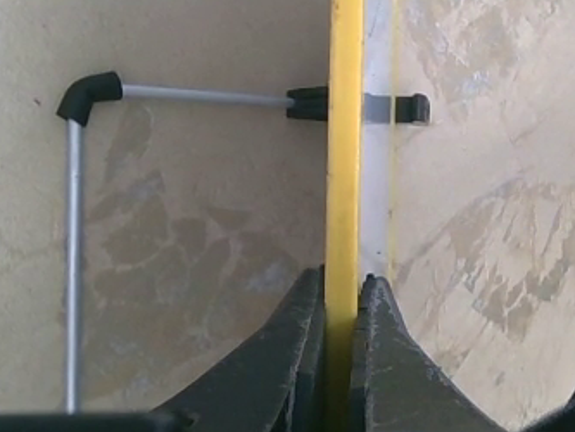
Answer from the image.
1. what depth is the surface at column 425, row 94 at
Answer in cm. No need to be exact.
36 centimeters.
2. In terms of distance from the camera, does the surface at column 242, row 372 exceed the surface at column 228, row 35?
No.
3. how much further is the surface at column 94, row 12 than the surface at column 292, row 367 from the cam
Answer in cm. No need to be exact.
17 centimeters.
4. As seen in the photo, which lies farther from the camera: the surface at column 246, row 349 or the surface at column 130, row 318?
The surface at column 130, row 318.
